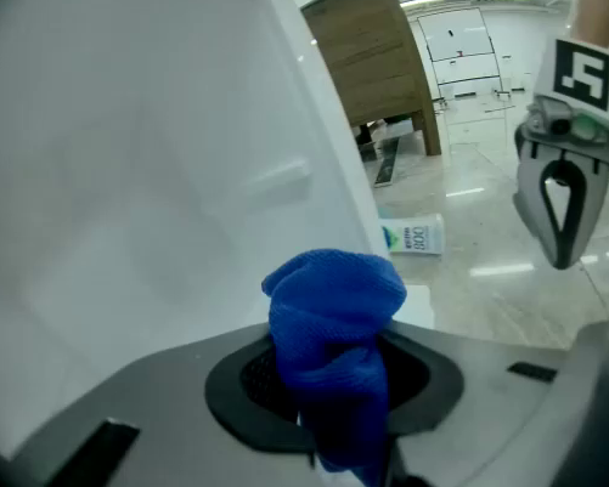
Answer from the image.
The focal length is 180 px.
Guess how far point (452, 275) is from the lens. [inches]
Looks like 8.8 inches.

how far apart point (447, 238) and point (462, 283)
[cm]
Somewhere around 10.4 centimeters.

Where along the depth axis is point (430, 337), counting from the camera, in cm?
6.5 centimeters.

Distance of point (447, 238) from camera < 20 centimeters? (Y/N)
N

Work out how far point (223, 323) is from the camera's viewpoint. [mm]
Point (223, 323) sits about 195 millimeters away.

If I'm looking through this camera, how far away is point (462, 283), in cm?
Roughly 20.4 centimeters.

